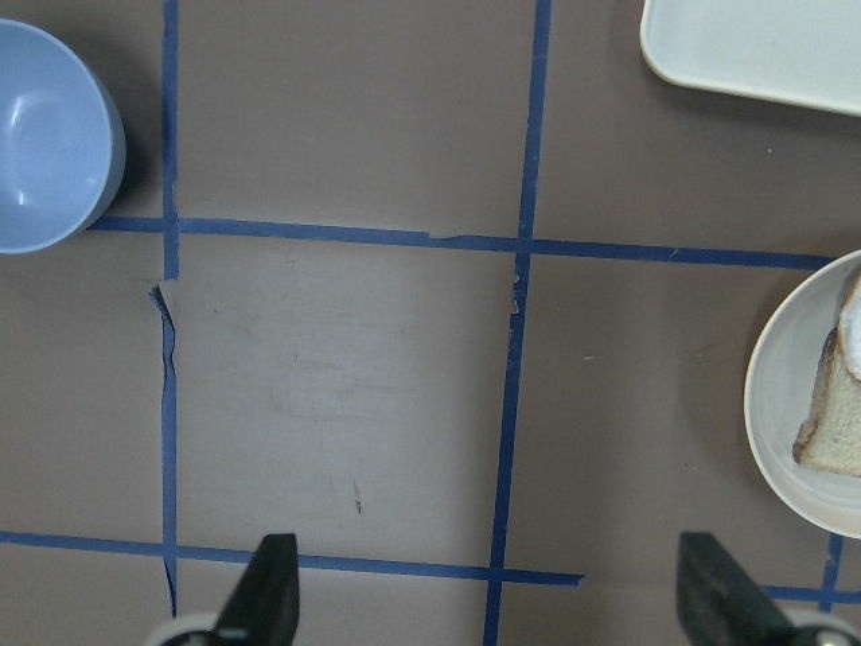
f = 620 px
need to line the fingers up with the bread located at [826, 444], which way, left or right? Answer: The answer is right.
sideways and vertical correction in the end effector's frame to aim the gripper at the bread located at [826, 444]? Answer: You'd move 9.8 in to the right and 2.0 in down.
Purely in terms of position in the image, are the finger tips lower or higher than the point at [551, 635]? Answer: The finger tips are higher in the image.
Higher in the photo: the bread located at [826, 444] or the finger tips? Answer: The bread located at [826, 444] is higher in the photo.
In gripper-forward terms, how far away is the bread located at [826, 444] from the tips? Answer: 10.0 in.
